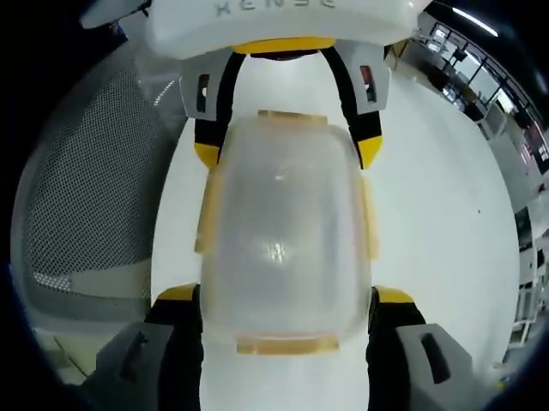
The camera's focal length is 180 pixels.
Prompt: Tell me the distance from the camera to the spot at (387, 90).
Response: The camera is 7 centimetres from the spot at (387, 90).

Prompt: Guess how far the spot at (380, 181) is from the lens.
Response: 21 centimetres from the camera.

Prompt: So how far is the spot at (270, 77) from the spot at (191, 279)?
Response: About 35 centimetres apart.

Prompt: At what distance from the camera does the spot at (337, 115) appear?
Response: The spot at (337, 115) sits about 25 centimetres away.

